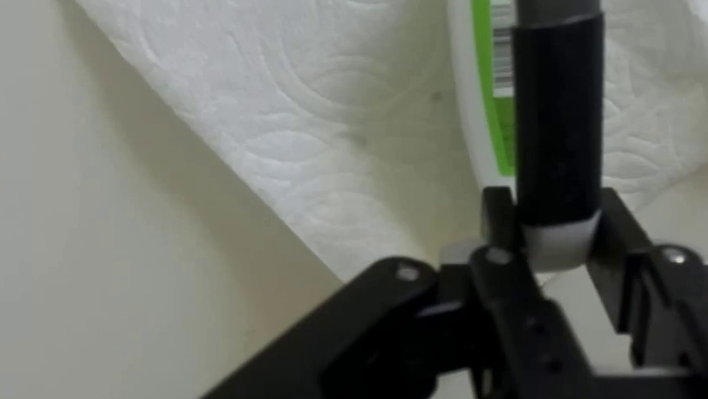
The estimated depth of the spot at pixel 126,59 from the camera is 0.197 m.
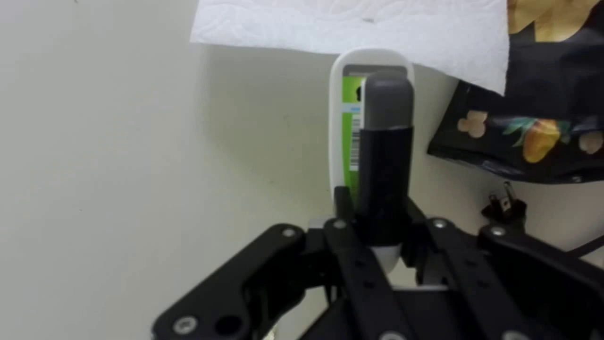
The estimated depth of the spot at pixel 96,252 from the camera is 0.244 m.
